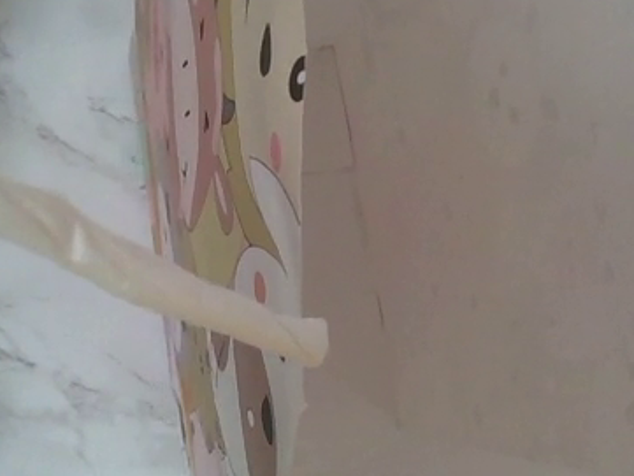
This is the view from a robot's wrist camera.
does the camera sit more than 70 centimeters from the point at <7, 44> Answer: nope
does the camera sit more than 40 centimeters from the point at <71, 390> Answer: nope
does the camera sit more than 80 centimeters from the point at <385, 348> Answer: nope
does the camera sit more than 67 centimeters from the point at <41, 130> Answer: nope
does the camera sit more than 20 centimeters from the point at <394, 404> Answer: yep
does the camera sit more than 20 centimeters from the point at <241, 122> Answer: nope
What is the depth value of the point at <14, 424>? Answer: ~31.6 centimeters
